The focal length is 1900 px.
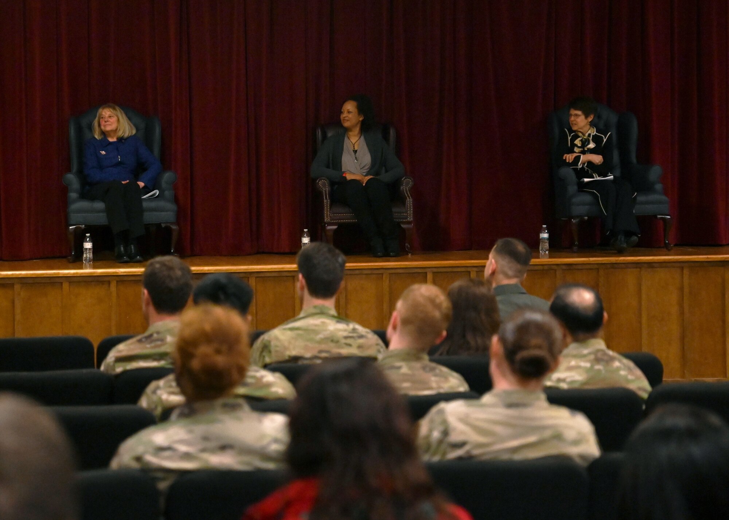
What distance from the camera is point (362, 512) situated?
2516 millimetres

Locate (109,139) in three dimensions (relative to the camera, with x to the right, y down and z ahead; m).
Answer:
(-1.74, -0.82, 12.90)

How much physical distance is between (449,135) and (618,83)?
1.37 meters

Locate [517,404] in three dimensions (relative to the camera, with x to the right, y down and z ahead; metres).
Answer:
(0.34, 0.32, 4.15)

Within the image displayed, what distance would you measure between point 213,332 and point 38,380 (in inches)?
49.9

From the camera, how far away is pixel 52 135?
13.4 meters

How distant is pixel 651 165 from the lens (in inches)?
518

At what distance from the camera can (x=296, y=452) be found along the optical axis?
270 cm

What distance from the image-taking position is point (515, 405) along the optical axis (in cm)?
415

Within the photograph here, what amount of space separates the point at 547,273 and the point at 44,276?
3.10 meters

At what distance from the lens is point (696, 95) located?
14.5 m

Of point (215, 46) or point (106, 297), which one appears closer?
point (106, 297)

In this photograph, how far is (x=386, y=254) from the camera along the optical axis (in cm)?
1276

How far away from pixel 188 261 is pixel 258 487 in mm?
9574

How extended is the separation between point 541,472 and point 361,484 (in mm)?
1157

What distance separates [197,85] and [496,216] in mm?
2610

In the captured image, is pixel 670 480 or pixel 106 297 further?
pixel 106 297

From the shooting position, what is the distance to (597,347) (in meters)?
5.62

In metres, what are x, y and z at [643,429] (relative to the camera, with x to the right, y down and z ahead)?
(0.39, 0.24, 2.65)

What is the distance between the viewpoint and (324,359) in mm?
6179

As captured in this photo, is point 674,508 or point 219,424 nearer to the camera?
point 674,508

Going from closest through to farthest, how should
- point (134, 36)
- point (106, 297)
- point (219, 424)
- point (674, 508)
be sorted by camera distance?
point (674, 508) < point (219, 424) < point (106, 297) < point (134, 36)

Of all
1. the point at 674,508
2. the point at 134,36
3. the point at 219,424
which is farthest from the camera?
the point at 134,36
